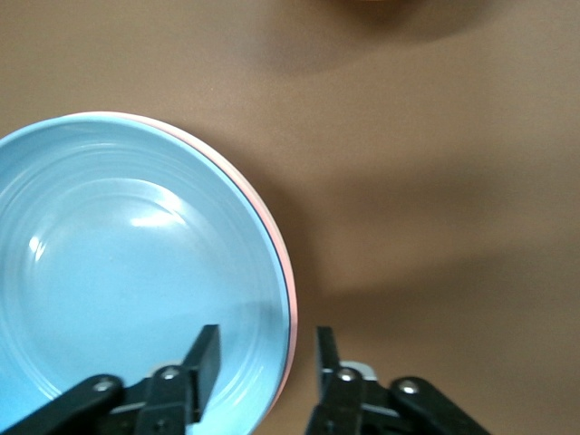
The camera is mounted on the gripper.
Locate the pink plate with one point. -> (269, 222)
Q: distance between point (150, 243) and point (142, 159) (cm)? -> 4.9 cm
